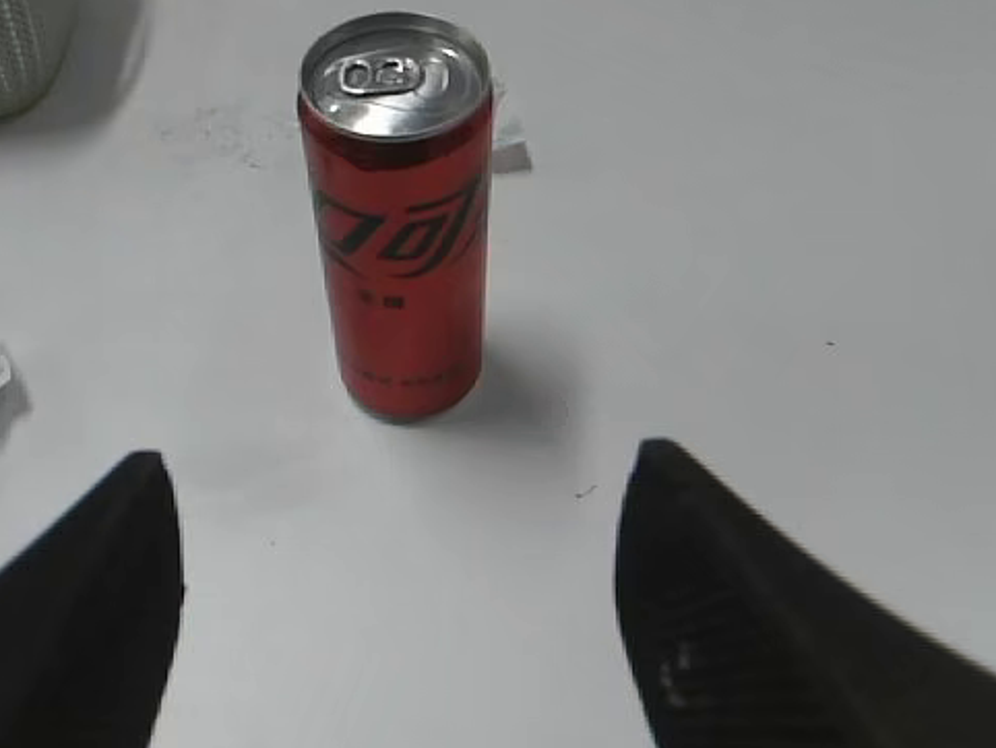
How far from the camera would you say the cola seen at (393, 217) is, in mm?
Around 289mm
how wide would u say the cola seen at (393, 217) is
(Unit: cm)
Around 5.2cm
